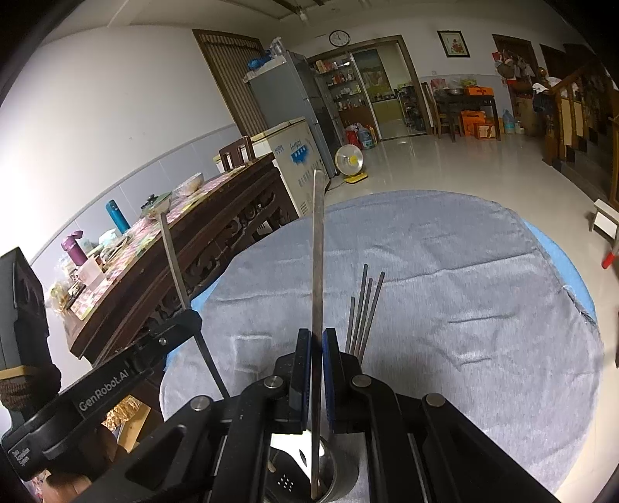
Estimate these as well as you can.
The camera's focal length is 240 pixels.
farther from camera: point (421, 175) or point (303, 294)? Point (421, 175).
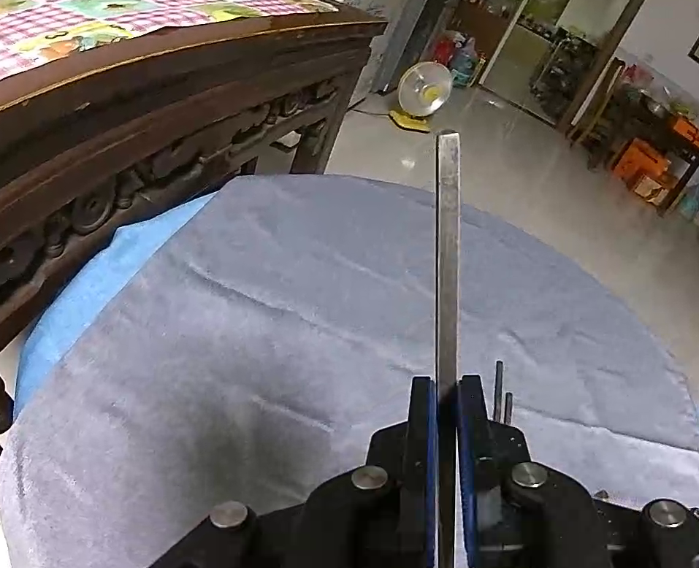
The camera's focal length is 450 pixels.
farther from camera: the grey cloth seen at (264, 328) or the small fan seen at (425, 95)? The small fan.
